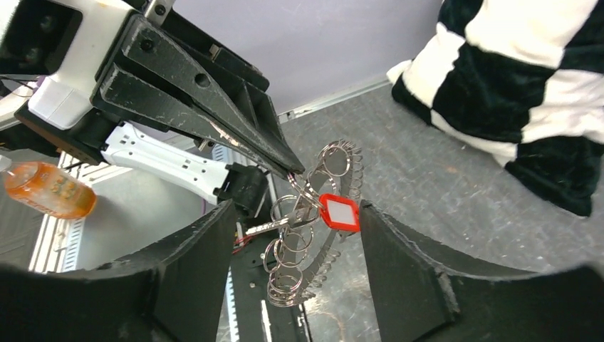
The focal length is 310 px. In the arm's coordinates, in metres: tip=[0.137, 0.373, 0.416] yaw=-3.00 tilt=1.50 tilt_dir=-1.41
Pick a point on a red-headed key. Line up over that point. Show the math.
Red-headed key: pixel (340, 208)
Where the gripper would land: (358, 329)
Offset right in the picture: about 0.017 m, after correcting for the viewing angle (in raw pixels, the point is left of the landing spot)
Offset up in the picture: about 0.021 m
Picture right, in the arm's axes = (cos(yaw), sin(yaw)) = (cos(-3.00), sin(-3.00)) = (-0.990, -0.141)
Picture up, in the arm's axes = (-sin(yaw), cos(yaw)) = (0.141, -0.990)
Move = offset right * picture right + offset up * picture up = 0.017 * (-0.990, -0.141) + 0.021 * (0.141, -0.990) = (-0.014, -0.023) m
Goal = tip + move = (0.137, 0.373) + (-0.014, -0.023) = (0.123, 0.350) m
Distance to move = sqrt((-0.014)^2 + (-0.023)^2) = 0.027 m
Already lined up (within 0.02 m)? 0.027 >= 0.02, so no
